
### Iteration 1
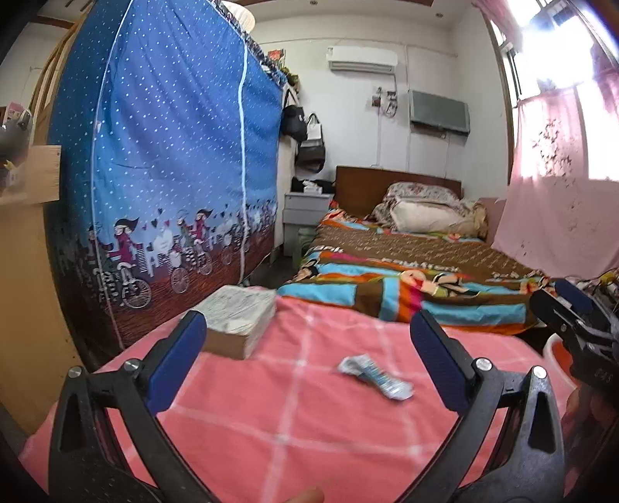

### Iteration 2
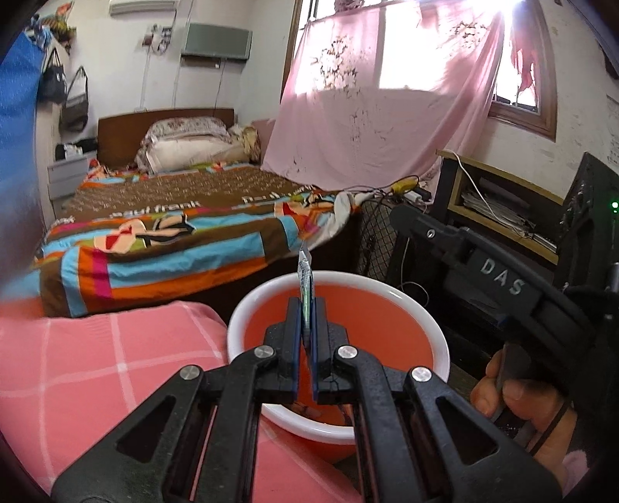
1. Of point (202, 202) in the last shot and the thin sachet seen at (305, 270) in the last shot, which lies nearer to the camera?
the thin sachet seen at (305, 270) in the last shot
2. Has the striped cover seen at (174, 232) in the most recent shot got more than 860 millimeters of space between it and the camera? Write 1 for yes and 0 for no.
0
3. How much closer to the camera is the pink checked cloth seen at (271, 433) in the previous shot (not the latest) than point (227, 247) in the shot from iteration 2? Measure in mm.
408 millimeters
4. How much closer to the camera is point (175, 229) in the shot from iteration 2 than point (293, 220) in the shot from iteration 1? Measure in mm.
1511 millimeters
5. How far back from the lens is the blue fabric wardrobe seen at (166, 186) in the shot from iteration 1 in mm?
637 millimeters
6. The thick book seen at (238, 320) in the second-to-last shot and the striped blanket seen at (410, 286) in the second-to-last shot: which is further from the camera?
the striped blanket
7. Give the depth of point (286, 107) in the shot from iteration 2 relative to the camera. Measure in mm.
1472 millimeters
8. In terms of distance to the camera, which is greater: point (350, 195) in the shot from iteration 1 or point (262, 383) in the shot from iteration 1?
point (350, 195) in the shot from iteration 1
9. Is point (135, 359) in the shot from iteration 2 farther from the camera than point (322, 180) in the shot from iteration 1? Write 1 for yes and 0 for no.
0
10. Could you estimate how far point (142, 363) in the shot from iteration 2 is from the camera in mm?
159 millimeters
